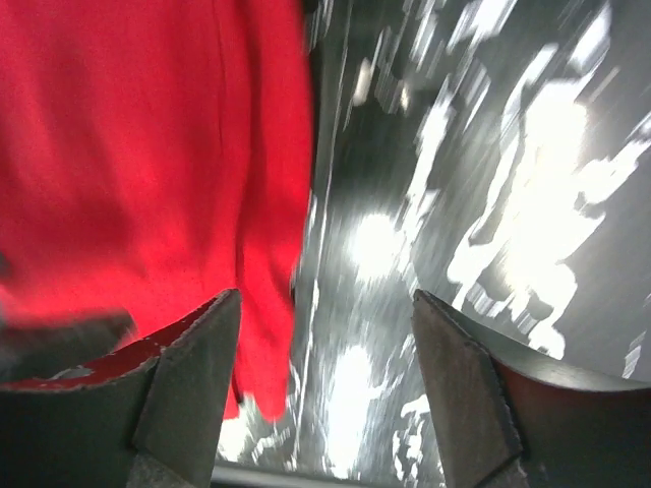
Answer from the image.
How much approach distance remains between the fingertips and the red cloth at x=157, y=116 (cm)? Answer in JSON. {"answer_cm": 7.3}
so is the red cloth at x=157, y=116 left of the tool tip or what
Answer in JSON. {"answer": true}
